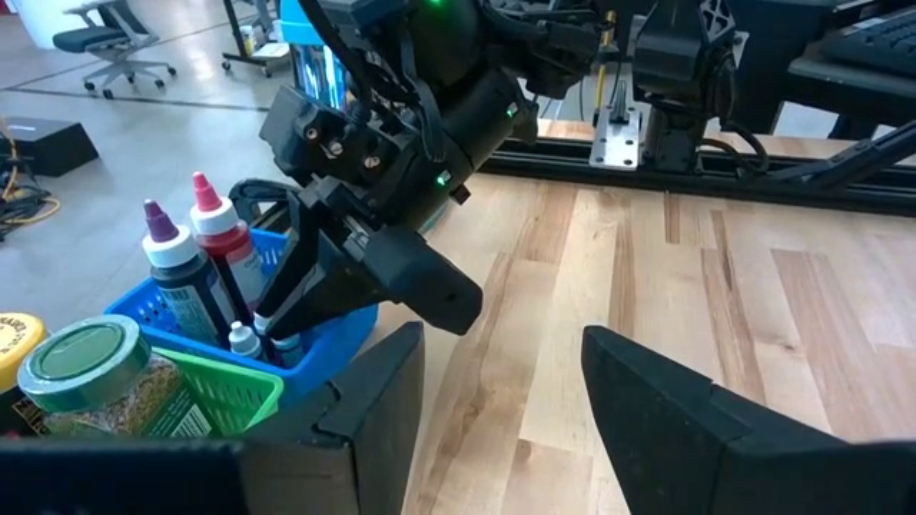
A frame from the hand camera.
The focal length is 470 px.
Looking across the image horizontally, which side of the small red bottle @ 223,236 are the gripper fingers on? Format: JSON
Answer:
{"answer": "right"}
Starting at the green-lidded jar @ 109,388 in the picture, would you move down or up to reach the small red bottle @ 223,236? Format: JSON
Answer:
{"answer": "up"}
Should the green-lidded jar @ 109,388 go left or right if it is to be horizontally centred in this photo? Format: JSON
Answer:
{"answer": "right"}
